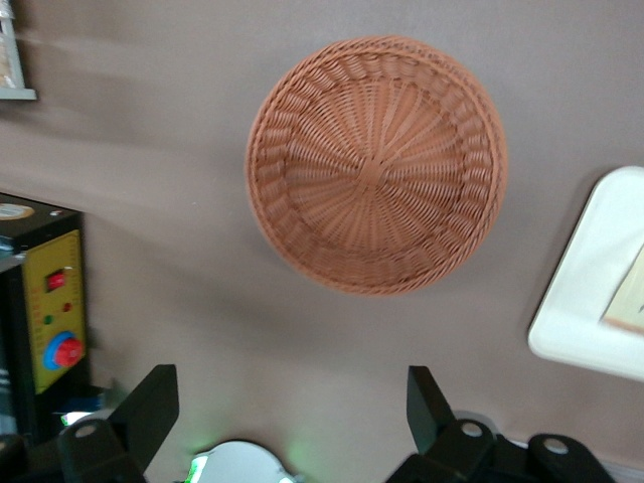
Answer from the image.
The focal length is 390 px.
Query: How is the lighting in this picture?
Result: The lighting is soft and somewhat dim, with a faint green glow near the bottom.
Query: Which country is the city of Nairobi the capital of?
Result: Nairobi is the capital of Kenya.
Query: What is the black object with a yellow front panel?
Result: A control box
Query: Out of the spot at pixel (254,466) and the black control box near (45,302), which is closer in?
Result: the black control box near (45,302)
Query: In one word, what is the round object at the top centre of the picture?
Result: Basket
